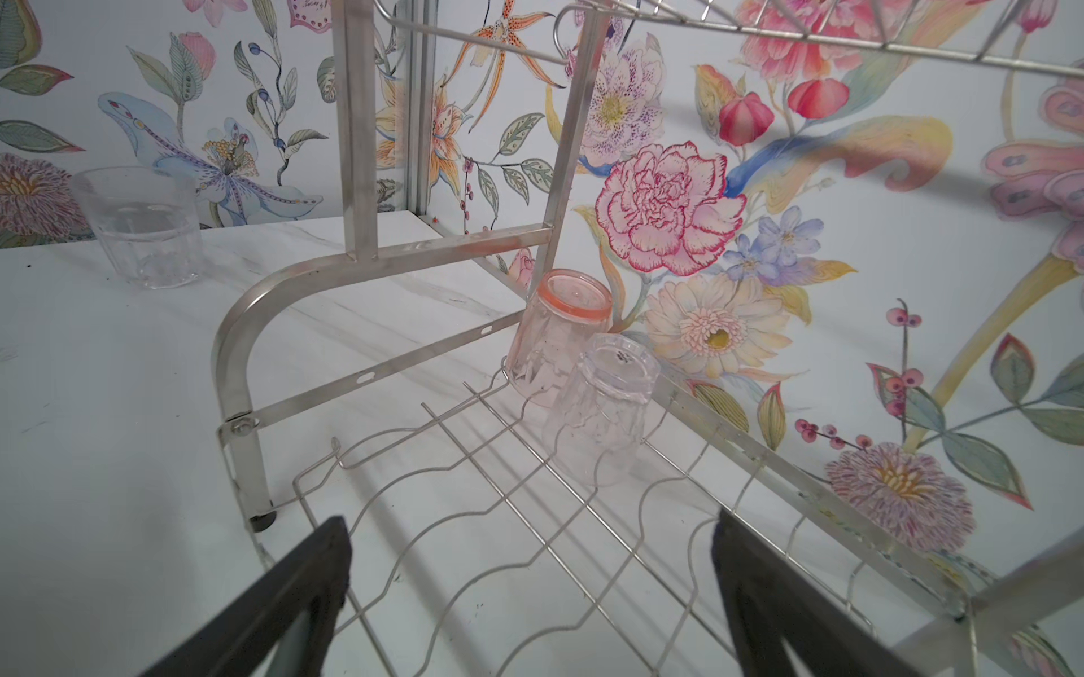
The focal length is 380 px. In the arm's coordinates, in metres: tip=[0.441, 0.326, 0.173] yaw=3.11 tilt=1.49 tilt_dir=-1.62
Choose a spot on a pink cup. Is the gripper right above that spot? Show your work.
Pink cup: pixel (558, 334)
Going straight down, the gripper lands: below the image
Offset right in the image ≈ 0.034 m
Offset up in the image ≈ 0.164 m
Image right, in the arm's axes = (cos(yaw), sin(yaw)) = (cos(3.11), sin(3.11)) = (-1.000, 0.032)
Image up, in the arm's axes = (-sin(yaw), cos(yaw)) = (-0.032, -1.000)
Move = offset right * image right + offset up * image up = 0.034 * (-1.000, 0.032) + 0.164 * (-0.032, -1.000) = (-0.039, -0.163) m
Goal = tip + move = (0.441, 0.326) + (-0.039, -0.163) = (0.402, 0.163) m
Distance to move = sqrt((-0.039)^2 + (-0.163)^2) = 0.168 m
Lined up (within 0.02 m)? 0.168 >= 0.02, so no
